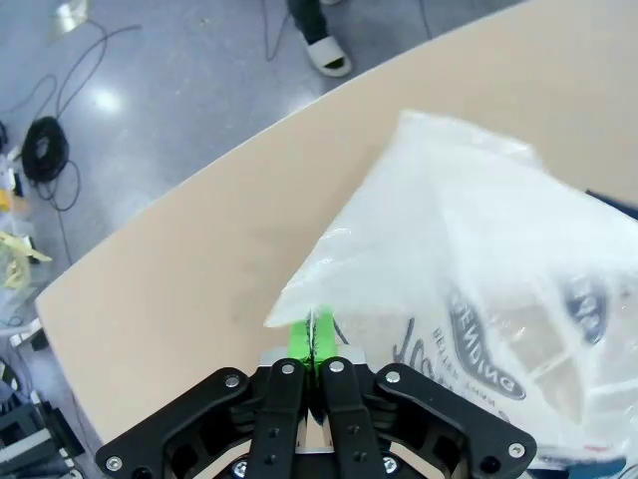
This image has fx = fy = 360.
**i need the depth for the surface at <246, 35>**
around 1.34 m

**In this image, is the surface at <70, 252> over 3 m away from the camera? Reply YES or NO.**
NO

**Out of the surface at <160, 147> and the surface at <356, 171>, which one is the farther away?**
the surface at <160, 147>

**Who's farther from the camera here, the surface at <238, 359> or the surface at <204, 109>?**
the surface at <204, 109>

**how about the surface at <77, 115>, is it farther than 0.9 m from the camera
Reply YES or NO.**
YES

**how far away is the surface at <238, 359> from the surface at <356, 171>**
around 0.25 m

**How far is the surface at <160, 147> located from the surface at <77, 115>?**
around 0.61 m

